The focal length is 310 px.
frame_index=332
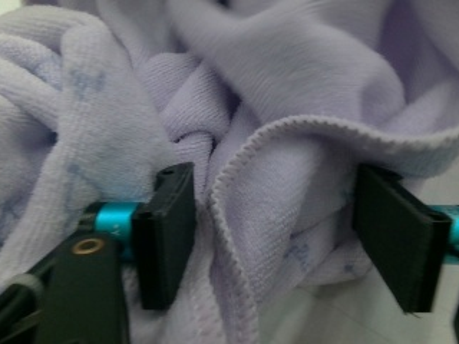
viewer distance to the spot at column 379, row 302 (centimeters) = 10.4
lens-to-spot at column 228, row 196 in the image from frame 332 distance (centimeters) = 8.9
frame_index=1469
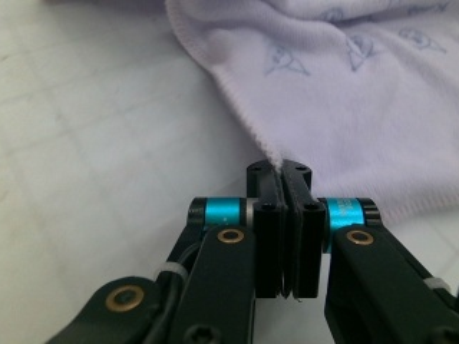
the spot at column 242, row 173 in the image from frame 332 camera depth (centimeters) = 9.0
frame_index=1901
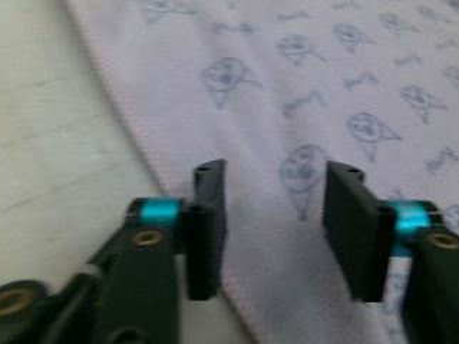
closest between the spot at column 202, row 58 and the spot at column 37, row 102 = spot at column 37, row 102
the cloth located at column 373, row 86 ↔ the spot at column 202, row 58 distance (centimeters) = 10.1
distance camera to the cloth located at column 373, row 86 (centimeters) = 17.7
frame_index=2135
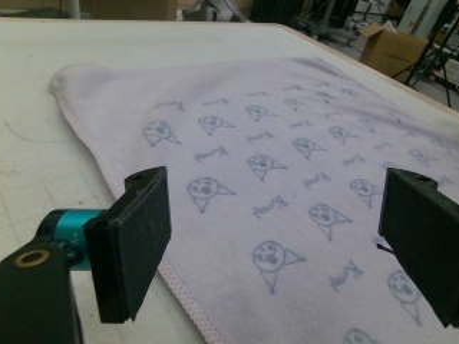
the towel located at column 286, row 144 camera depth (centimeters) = 26.2
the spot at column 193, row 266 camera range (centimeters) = 15.6
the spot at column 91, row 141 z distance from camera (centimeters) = 21.5
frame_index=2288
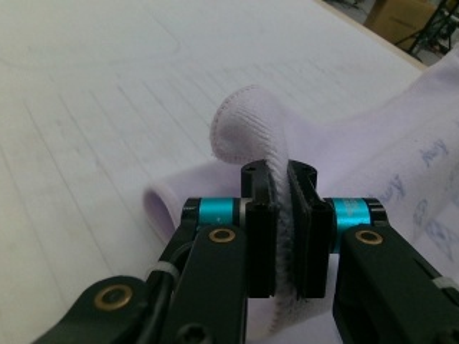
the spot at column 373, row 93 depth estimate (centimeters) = 33.2
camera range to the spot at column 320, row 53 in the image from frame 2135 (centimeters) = 50.5
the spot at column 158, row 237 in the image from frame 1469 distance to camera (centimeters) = 10.3
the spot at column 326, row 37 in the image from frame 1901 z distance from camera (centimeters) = 19.0
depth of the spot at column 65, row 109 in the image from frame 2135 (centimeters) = 23.7
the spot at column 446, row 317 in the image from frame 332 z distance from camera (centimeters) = 9.4
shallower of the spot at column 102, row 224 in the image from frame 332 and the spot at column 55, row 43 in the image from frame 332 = spot at column 102, row 224 in the image from frame 332
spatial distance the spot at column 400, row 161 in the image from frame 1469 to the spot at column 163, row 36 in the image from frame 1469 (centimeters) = 12.2
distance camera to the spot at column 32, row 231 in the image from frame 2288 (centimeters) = 14.2
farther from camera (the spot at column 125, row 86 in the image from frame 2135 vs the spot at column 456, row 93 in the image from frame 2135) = spot at column 456, row 93 in the image from frame 2135
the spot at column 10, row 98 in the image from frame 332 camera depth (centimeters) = 9.8
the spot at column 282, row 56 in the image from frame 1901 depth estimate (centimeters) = 16.9
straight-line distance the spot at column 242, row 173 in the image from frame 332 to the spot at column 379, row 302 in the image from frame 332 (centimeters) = 6.7
